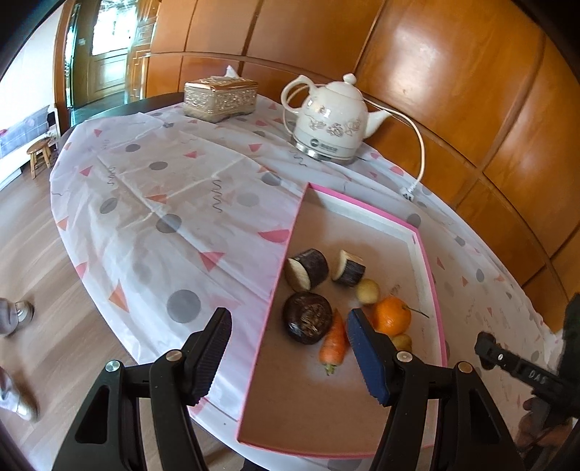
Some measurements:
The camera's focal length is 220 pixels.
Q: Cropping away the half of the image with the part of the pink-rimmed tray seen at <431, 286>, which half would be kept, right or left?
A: left
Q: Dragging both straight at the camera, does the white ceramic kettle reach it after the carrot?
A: yes
